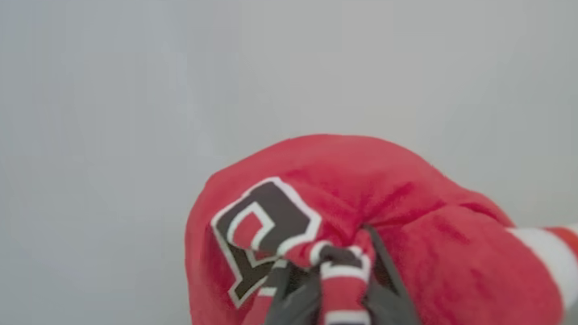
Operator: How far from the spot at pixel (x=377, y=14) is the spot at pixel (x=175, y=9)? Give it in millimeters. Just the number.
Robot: 296
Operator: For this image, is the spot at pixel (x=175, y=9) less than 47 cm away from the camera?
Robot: no
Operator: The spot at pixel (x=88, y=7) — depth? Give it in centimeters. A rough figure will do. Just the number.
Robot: 53
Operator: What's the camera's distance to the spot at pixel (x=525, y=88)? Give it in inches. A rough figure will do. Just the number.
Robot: 17
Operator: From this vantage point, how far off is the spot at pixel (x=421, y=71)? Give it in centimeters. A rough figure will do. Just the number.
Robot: 49
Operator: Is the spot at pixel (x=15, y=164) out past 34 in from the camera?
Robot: no
